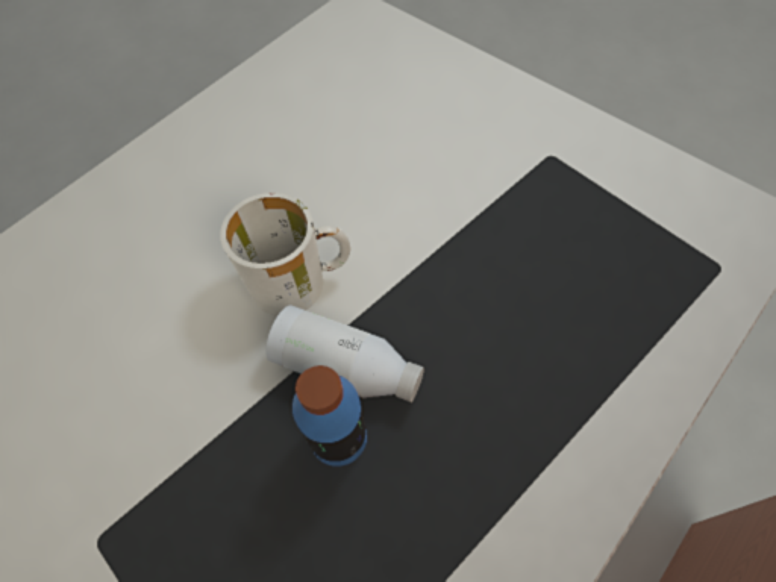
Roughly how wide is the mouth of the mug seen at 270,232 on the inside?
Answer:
~6.8 centimeters
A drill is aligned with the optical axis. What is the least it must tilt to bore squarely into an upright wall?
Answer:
~60°
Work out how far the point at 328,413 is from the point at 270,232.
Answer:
~21.5 centimeters
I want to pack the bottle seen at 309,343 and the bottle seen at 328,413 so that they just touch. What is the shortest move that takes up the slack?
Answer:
~0.8 centimeters
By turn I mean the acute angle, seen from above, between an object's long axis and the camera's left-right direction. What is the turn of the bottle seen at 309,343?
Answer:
~23°
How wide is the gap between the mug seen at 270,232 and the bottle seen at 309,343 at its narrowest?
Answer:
~0.8 centimeters
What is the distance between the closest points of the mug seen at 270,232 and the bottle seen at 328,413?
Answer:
~9.7 centimeters
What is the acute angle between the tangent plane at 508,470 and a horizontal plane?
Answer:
~0°
